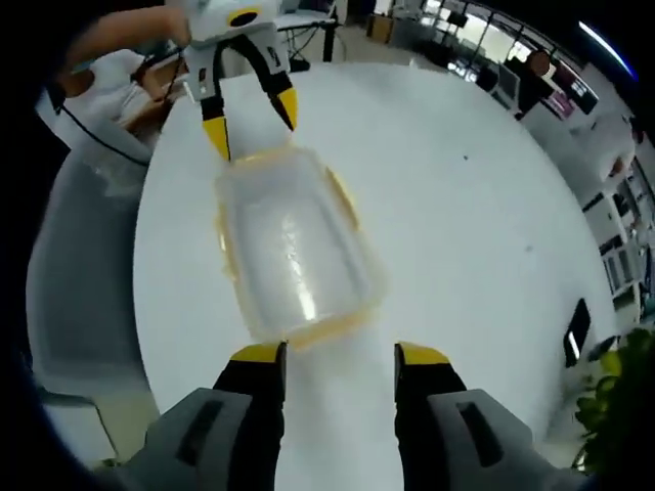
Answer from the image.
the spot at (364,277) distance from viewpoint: 23 centimeters
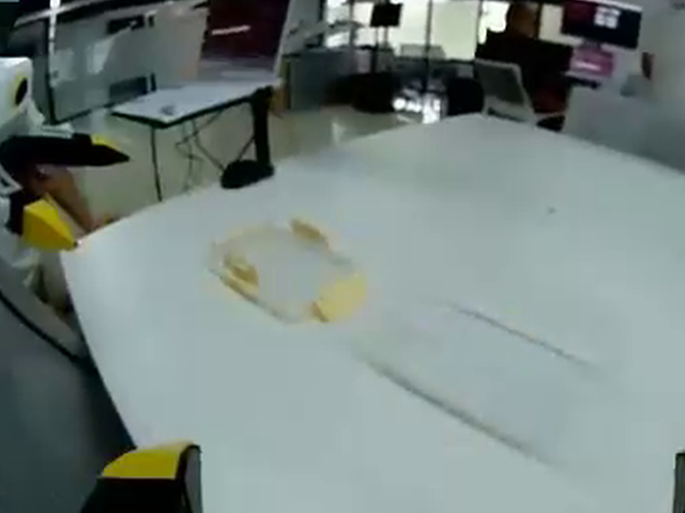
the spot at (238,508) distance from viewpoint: 21 centimeters
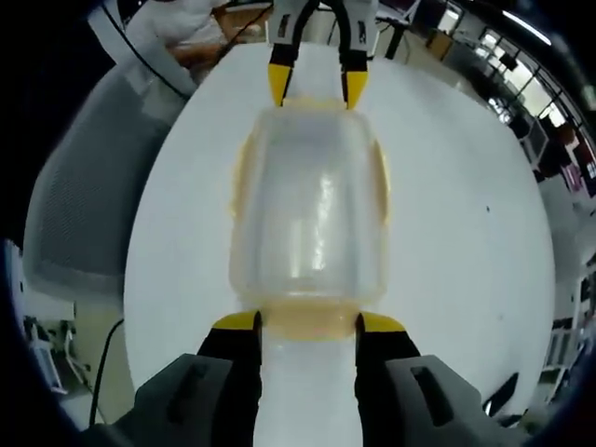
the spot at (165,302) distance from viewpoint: 17 centimeters
